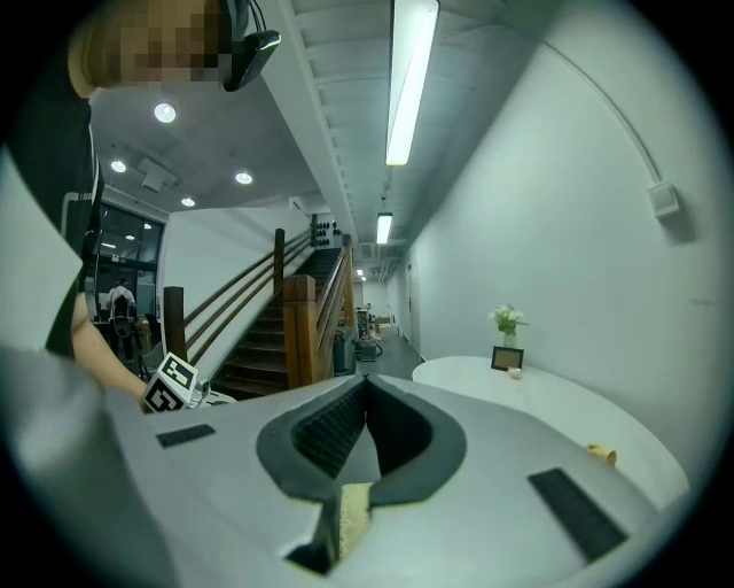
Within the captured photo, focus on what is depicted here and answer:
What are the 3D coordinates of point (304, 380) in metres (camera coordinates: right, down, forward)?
(-0.385, 0.551, 0.954)

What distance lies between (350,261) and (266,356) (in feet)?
6.66

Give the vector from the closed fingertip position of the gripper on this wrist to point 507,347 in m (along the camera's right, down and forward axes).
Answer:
(0.695, 0.227, 0.587)

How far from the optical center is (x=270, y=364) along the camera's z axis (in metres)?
1.66

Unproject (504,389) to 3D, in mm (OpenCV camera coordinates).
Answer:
(540, 393, 524)

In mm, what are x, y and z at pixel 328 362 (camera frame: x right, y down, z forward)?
(-445, 820, 1871)

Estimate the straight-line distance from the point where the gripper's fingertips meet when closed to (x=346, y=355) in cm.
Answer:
236.5

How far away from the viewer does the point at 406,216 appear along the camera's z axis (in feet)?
9.60

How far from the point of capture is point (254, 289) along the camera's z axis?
2396 mm

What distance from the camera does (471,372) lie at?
28.98 inches

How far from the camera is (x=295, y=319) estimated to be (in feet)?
3.19

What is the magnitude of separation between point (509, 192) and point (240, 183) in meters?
6.59

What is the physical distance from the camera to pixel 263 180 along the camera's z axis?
429.5 centimetres

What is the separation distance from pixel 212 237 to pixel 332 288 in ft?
5.38

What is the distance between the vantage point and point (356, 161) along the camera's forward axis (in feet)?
5.26

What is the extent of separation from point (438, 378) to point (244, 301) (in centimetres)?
252.1

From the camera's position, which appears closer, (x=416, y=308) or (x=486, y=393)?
(x=486, y=393)

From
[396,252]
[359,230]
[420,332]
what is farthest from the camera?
[396,252]

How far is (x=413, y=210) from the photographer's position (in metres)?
2.71

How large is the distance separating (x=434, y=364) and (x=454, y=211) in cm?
138.2

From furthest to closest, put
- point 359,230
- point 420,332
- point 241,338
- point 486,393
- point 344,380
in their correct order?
point 359,230 → point 420,332 → point 241,338 → point 486,393 → point 344,380

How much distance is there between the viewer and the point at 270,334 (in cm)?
202.0

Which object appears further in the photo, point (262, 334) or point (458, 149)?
point (262, 334)

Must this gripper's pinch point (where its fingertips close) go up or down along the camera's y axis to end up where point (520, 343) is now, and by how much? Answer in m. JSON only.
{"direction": "down", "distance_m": 0.225}

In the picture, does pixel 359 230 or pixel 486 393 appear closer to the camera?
pixel 486 393

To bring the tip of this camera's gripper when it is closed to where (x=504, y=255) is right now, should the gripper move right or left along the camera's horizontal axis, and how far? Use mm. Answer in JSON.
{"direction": "right", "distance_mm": 847}

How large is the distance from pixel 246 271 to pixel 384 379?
281.1 cm
